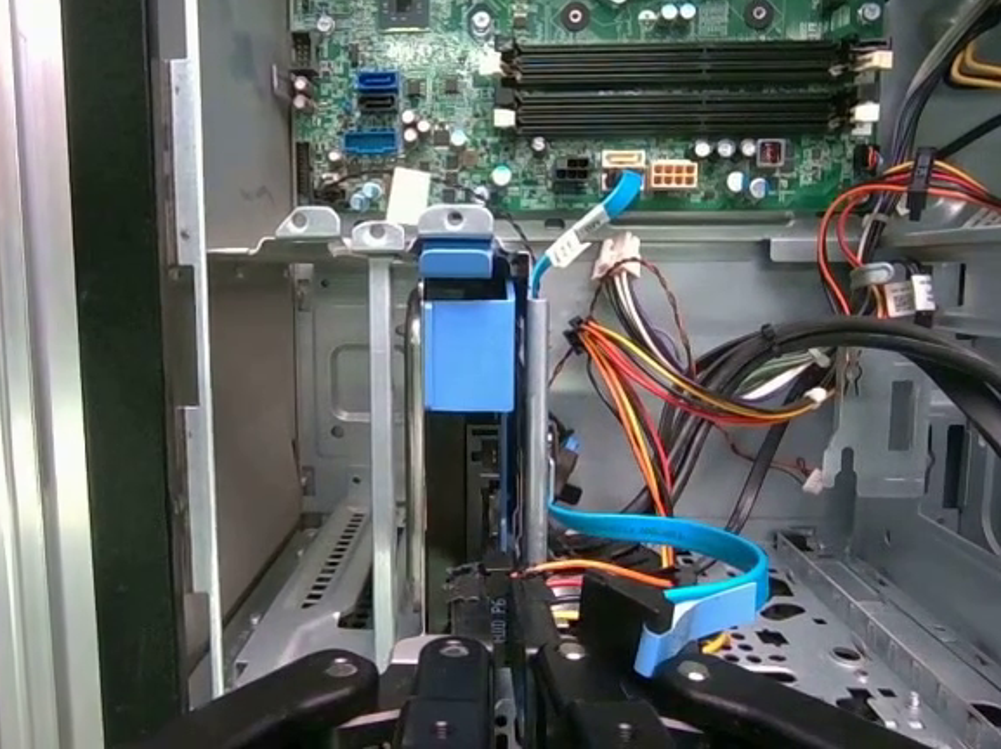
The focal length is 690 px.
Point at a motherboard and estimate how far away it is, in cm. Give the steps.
Pixel: (521, 59)
Endpoints: (292, 66), (889, 66)
Size in the image = 889 - 292 = 597 px
Actual size ~ 24.0 cm
Depth = focal length * actual size / size in the image = 690 * 24.0 / 597 = 27.7 cm
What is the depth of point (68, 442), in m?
0.341
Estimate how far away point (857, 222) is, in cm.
29.1
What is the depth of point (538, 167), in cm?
29.5
